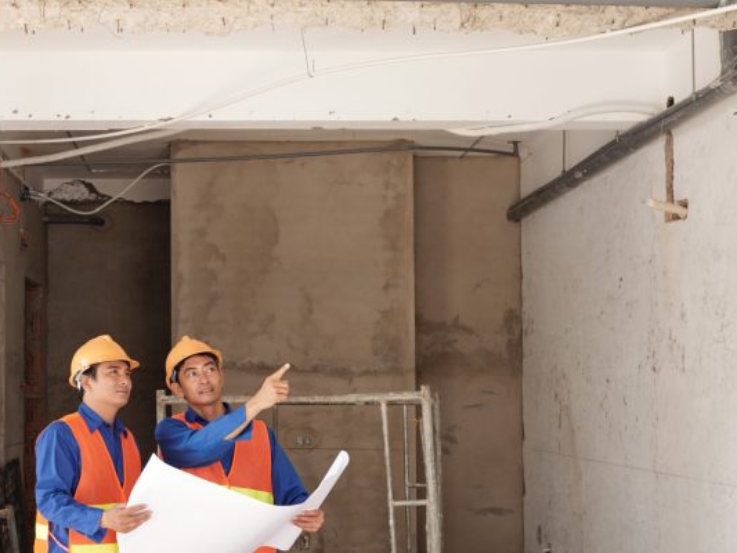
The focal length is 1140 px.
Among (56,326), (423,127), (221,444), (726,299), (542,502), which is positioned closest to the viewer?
(221,444)

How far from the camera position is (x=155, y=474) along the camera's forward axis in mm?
3315

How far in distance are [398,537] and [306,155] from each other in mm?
2918

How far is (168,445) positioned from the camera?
385 cm

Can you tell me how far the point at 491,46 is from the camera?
5.75 m

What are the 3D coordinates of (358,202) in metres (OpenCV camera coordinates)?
(-0.07, -0.56, 8.64)

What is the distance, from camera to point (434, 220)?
9.29 meters

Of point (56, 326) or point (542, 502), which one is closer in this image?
point (542, 502)

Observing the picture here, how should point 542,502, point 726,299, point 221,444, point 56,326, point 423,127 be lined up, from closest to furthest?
point 221,444, point 726,299, point 423,127, point 542,502, point 56,326

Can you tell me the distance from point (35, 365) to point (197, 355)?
6033 mm

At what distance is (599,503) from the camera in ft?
22.9

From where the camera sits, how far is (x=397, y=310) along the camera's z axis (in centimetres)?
858

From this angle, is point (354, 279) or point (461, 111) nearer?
point (461, 111)

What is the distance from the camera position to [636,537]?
631cm

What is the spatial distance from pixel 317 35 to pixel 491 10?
75.6 inches

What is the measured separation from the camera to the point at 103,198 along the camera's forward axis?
10008 millimetres

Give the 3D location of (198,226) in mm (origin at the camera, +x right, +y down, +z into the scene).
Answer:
(-1269, -376, 8516)

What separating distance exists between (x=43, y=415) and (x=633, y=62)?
20.0 feet

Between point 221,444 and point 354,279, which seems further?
point 354,279

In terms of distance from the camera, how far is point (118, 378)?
12.2ft

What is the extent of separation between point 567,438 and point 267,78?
3443mm

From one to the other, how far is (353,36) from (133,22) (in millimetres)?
1888

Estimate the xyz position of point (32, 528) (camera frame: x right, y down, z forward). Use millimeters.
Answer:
(-2690, 2021, 9151)
